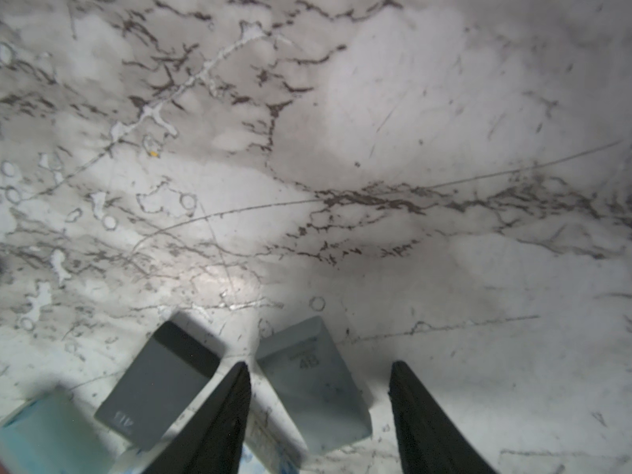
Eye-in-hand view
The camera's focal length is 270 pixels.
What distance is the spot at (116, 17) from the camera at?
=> About 7.5 cm
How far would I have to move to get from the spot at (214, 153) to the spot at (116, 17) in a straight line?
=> About 4.2 cm
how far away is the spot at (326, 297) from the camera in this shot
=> About 9.4 cm
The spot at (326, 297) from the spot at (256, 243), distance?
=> About 3.0 cm
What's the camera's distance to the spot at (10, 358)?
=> About 11.0 cm
